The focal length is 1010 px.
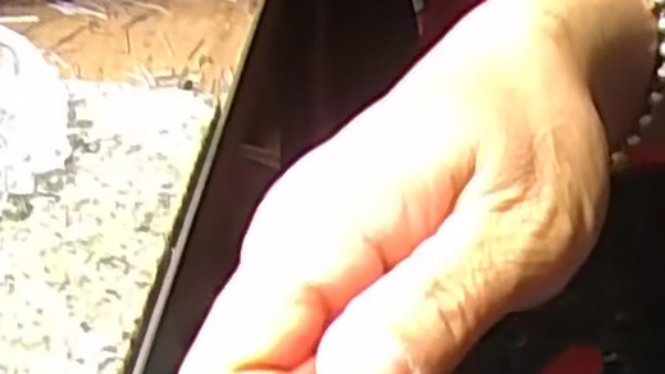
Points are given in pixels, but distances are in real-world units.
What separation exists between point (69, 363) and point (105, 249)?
5.7 centimetres

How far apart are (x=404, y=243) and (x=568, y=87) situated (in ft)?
0.185

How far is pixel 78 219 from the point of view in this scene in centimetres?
39.8

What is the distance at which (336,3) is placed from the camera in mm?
591

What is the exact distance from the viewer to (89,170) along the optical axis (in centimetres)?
42.2

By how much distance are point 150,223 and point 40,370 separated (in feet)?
0.266

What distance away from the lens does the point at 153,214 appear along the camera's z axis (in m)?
0.401

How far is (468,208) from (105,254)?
22.6cm

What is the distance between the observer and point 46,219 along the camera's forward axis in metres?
0.397

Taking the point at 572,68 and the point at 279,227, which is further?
the point at 572,68

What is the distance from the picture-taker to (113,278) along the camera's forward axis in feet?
1.229

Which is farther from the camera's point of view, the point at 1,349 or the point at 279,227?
the point at 1,349

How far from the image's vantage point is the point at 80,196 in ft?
1.343

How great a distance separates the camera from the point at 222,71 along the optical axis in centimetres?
52.7

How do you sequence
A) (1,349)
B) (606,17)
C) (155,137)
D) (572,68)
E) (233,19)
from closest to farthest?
(572,68) < (606,17) < (1,349) < (155,137) < (233,19)

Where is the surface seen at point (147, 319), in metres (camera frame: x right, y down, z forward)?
(-0.067, 0.049, 0.363)

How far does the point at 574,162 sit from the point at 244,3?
395mm

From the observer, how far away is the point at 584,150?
0.205 metres

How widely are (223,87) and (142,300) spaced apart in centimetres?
16.9

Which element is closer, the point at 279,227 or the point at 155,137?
the point at 279,227

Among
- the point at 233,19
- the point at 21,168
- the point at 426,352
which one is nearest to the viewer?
the point at 426,352

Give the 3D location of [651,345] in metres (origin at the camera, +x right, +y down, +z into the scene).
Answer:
(0.165, 0.082, 0.534)

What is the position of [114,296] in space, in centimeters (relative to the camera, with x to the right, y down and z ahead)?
(-8.1, 4.1, 36.7)
